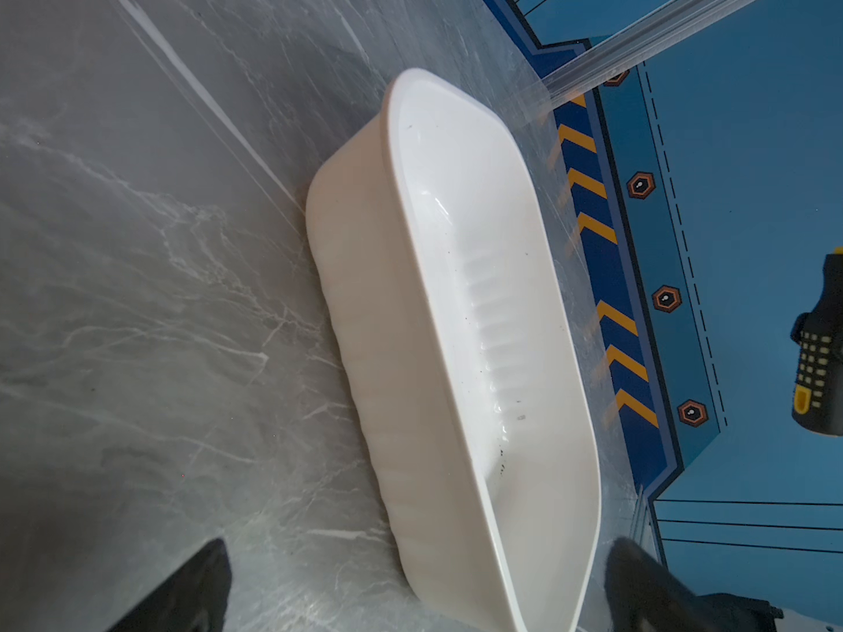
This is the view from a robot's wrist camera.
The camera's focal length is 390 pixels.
<question>Is the screwdriver on the left or right of the gripper as seen in the photo?</question>
<answer>Right.</answer>
<question>Project the fingertip-to-screwdriver vector onto the approach axis: how long is it?</question>
<answer>0.110 meters.</answer>
